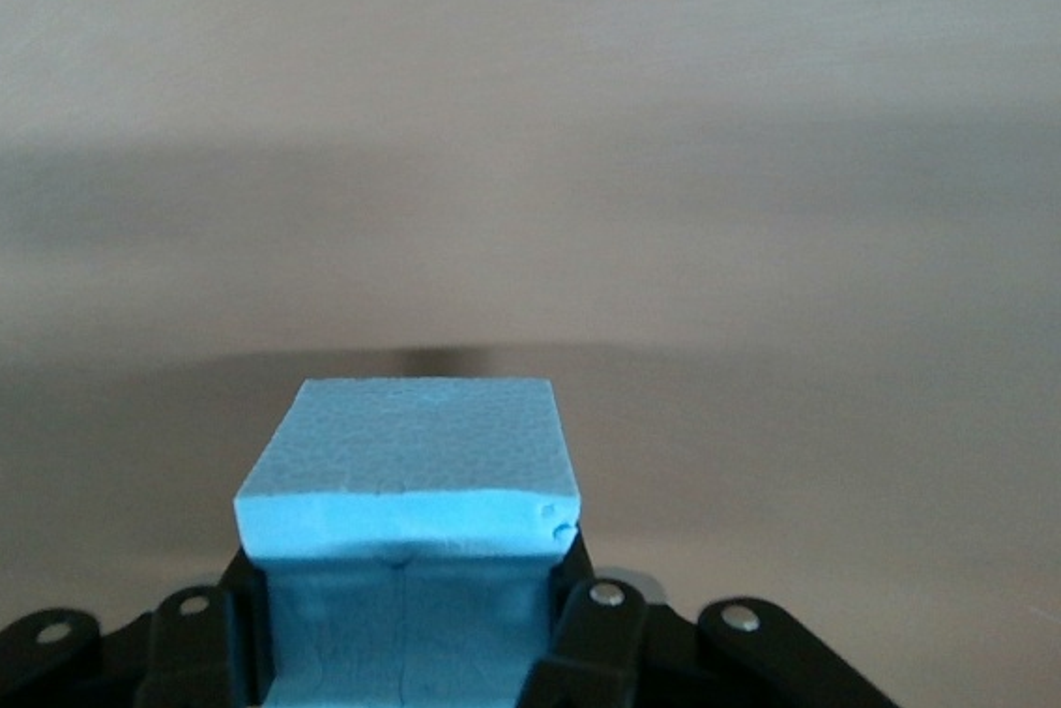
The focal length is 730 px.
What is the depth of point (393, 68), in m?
0.196
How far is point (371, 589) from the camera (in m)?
0.125
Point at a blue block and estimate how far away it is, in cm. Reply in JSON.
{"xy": [406, 508], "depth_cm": 12.2}
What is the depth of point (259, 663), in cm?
12.2
